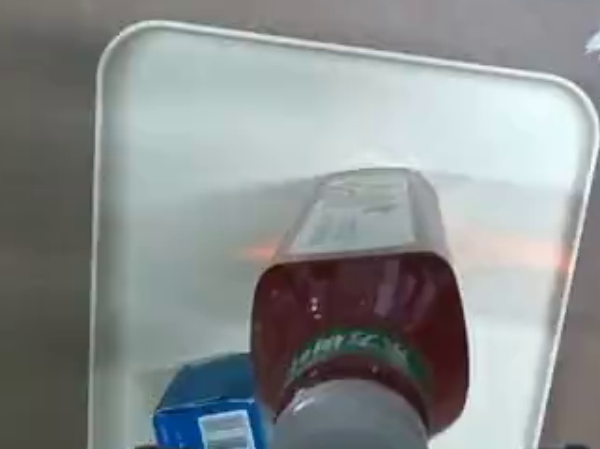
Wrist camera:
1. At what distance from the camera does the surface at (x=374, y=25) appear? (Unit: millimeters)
That's 378 mm.
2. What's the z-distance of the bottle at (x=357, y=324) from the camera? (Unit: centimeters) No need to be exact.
Estimated at 21 cm.
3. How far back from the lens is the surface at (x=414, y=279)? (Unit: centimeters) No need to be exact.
It's 23 cm away.
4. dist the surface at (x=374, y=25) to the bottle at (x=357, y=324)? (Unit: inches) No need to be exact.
It comes to 8 in.
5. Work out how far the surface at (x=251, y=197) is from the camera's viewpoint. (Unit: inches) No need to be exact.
Depth: 16 in.
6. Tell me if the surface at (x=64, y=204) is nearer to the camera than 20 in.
Yes
